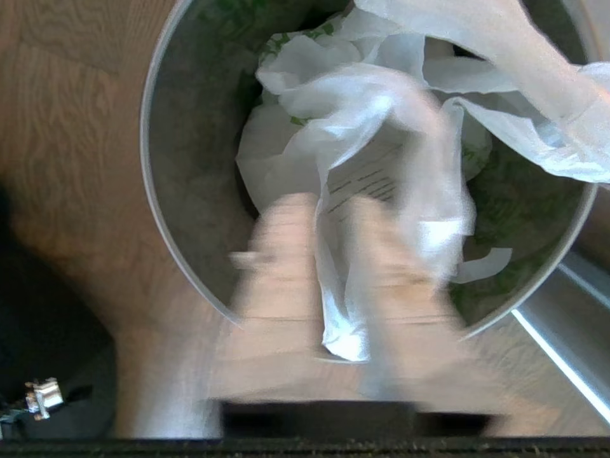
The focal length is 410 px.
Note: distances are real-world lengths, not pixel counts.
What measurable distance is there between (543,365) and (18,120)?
0.759 metres

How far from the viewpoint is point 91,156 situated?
527 millimetres

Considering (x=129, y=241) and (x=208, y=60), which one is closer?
(x=208, y=60)

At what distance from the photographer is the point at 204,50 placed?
0.703ft

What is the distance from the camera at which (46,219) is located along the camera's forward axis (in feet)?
1.851

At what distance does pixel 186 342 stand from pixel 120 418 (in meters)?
0.201

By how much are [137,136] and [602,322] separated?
51.3 centimetres

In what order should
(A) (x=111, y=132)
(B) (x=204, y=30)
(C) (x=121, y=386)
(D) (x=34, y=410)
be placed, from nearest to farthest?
(B) (x=204, y=30), (D) (x=34, y=410), (A) (x=111, y=132), (C) (x=121, y=386)

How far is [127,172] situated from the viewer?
528mm

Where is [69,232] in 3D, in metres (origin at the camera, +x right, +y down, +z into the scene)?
(-0.330, 0.005, 0.566)

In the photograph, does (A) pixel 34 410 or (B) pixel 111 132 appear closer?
(A) pixel 34 410

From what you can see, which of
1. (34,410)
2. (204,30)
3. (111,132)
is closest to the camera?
(204,30)

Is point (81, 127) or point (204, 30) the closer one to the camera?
point (204, 30)

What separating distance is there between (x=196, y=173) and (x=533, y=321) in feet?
1.102

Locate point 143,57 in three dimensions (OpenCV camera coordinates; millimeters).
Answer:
(-192, -204, 483)

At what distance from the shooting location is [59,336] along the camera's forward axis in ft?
1.476

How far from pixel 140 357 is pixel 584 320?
56.5 cm

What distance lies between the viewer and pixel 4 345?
0.375 m

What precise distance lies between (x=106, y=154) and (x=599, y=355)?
556 millimetres

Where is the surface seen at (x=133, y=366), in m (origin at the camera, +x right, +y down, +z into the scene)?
(-0.264, 0.210, 0.621)

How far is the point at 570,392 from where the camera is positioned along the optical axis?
55.4 cm

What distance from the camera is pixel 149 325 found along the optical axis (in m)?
0.596

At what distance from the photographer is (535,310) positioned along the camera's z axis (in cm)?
38.8
